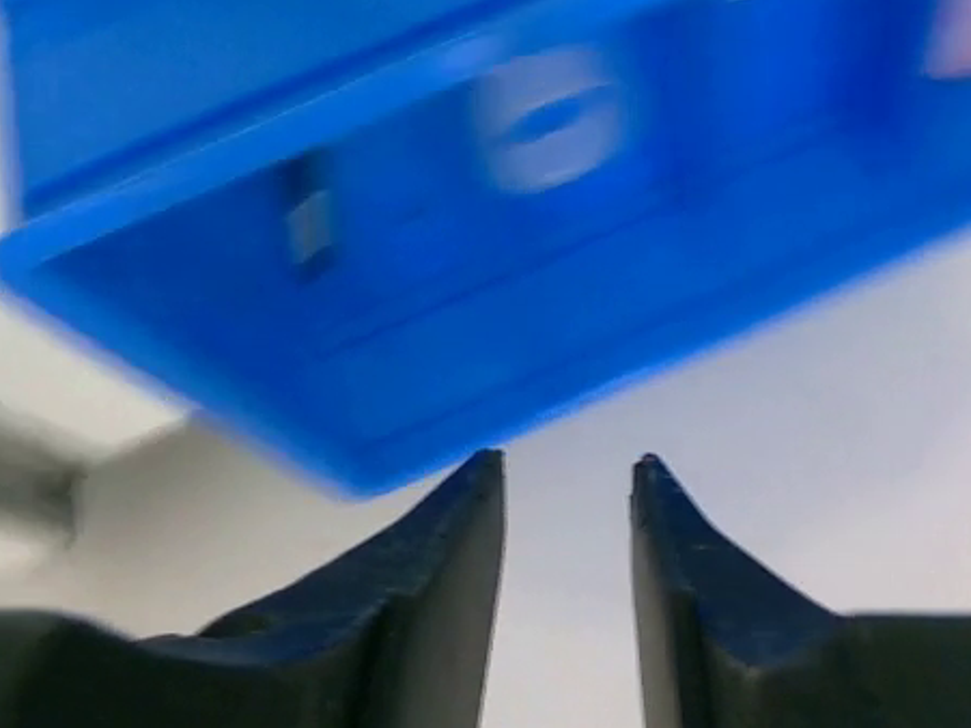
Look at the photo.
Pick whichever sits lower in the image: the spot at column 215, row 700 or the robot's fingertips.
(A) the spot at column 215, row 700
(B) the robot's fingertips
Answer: A
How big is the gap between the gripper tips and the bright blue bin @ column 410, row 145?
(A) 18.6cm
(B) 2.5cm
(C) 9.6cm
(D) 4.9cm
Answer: A
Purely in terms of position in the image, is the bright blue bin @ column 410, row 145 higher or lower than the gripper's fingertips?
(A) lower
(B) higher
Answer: B
